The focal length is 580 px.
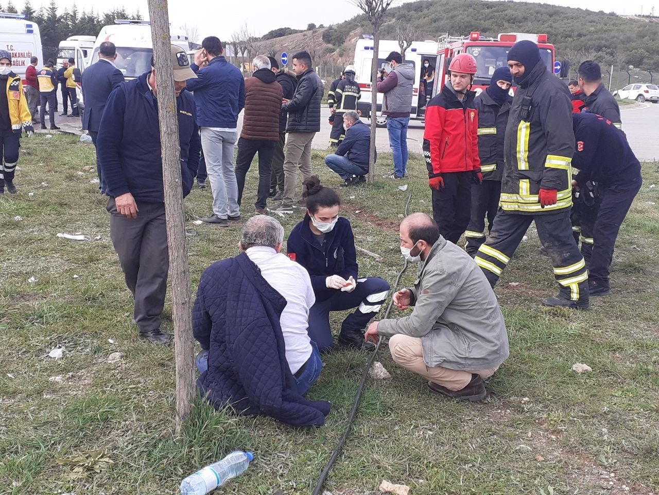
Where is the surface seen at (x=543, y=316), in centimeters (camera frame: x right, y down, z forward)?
(169, 55, 461)

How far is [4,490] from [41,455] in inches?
9.6

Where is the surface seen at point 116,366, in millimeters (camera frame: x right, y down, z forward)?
(-1338, 747, 3666)

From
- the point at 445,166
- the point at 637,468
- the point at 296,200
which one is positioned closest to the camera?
the point at 637,468

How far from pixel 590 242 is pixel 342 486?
418 cm

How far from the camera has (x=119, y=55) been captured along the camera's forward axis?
1304 centimetres

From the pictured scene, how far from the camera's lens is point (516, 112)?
15.5 feet

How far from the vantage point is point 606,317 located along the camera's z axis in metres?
4.70

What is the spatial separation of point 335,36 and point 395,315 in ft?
224

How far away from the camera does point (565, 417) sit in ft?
10.5

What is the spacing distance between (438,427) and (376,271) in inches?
103

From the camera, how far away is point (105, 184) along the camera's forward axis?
3832 millimetres

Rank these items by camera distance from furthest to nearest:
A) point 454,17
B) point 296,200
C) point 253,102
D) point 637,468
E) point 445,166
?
point 454,17, point 296,200, point 253,102, point 445,166, point 637,468

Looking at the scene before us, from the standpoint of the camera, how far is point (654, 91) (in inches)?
1489

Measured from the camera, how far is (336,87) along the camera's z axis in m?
11.6

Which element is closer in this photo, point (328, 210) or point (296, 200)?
point (328, 210)

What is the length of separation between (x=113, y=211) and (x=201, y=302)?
141 cm

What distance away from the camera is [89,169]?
9938 millimetres

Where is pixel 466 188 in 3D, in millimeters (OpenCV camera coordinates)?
(1310, -565, 5605)

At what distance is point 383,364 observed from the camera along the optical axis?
3854 millimetres

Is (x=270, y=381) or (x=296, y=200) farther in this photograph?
(x=296, y=200)

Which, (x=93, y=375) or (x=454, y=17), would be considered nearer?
(x=93, y=375)

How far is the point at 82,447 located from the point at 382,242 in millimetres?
4344
